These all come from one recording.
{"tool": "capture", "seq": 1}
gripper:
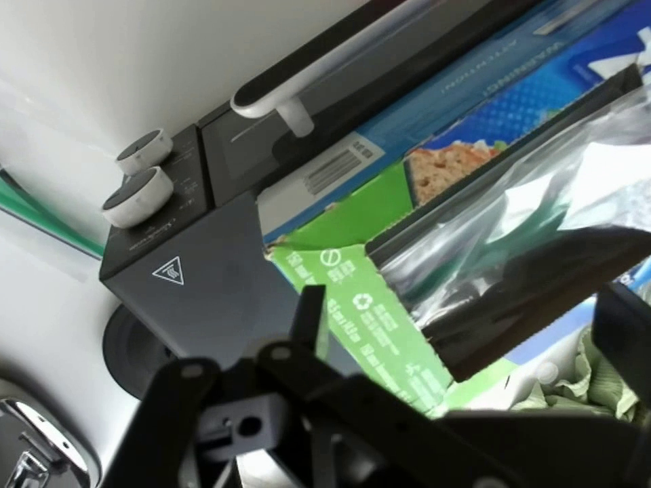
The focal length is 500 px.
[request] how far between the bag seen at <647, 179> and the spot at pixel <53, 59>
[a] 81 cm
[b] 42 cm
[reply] [b] 42 cm
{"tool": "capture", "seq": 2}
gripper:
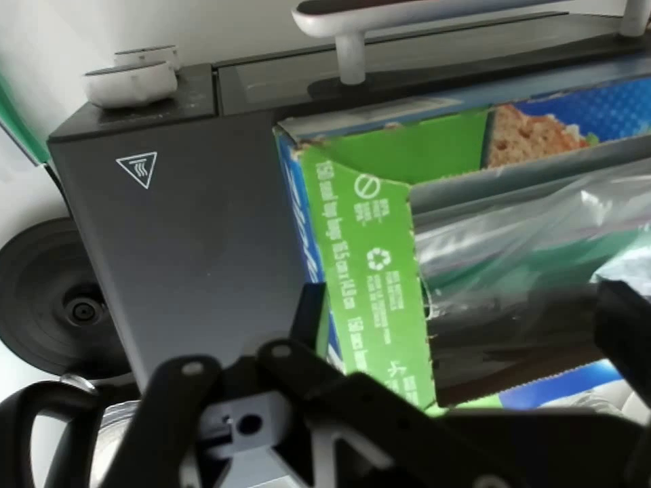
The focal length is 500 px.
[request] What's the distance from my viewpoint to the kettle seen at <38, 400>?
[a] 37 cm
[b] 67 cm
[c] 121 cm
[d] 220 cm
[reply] [a] 37 cm
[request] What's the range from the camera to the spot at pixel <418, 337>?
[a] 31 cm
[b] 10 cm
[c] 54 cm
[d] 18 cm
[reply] [d] 18 cm
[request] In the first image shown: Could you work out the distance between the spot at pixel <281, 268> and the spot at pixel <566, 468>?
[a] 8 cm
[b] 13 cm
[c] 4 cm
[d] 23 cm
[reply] [b] 13 cm
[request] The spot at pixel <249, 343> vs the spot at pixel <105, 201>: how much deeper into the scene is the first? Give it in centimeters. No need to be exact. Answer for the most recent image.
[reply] 3 cm
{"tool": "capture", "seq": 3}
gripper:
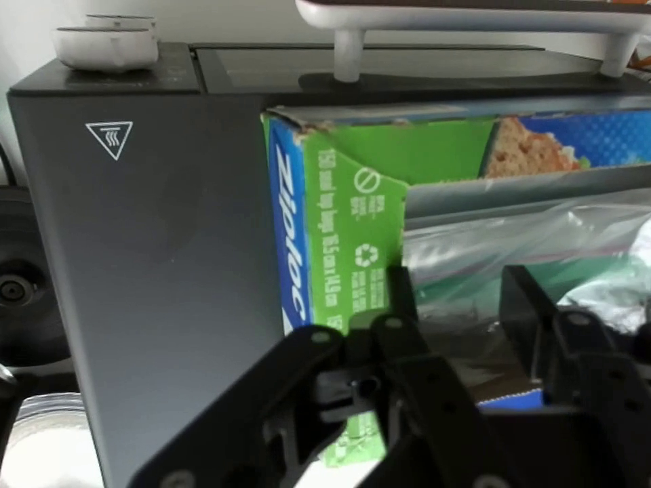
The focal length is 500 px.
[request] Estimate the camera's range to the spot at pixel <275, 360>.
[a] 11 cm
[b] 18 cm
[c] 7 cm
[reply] [a] 11 cm
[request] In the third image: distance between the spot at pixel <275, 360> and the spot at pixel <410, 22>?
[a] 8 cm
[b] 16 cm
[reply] [b] 16 cm
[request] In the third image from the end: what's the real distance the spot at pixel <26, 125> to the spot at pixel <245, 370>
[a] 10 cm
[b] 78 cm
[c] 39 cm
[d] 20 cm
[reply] [c] 39 cm
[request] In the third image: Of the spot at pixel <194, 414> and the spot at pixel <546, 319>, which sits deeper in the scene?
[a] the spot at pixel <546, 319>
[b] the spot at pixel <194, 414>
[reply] [b] the spot at pixel <194, 414>
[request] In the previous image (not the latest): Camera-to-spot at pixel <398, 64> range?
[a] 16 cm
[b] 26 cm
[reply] [b] 26 cm
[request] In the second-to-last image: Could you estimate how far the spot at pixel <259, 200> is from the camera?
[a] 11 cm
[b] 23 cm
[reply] [b] 23 cm
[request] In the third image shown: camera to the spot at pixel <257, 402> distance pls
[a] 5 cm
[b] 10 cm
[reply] [b] 10 cm
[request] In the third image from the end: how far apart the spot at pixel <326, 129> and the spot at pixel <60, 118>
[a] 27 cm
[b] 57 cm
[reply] [a] 27 cm
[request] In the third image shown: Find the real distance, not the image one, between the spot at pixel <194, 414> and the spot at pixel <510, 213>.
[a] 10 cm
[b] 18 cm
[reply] [b] 18 cm
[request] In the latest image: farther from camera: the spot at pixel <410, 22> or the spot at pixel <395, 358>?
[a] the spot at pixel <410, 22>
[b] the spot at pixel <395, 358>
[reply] [a] the spot at pixel <410, 22>
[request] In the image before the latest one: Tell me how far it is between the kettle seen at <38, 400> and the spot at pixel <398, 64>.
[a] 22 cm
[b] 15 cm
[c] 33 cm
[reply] [c] 33 cm
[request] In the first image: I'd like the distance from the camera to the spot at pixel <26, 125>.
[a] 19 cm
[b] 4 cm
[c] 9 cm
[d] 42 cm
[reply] [d] 42 cm
